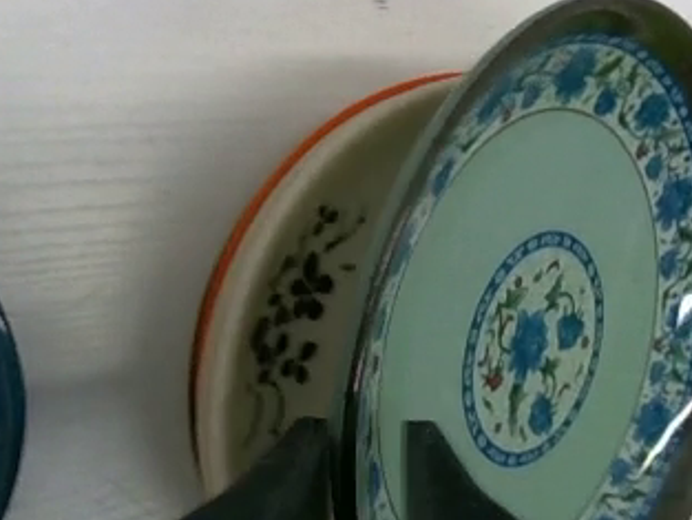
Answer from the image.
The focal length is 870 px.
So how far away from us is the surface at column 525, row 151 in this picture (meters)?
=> The surface at column 525, row 151 sits about 0.188 m away.
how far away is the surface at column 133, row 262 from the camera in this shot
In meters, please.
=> Close to 0.207 m.
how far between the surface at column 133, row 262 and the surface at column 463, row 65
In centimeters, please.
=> ~10.7 cm
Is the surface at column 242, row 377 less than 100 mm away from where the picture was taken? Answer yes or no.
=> No
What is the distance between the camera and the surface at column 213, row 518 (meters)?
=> The camera is 0.097 m from the surface at column 213, row 518.
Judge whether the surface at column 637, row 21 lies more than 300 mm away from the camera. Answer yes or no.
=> No
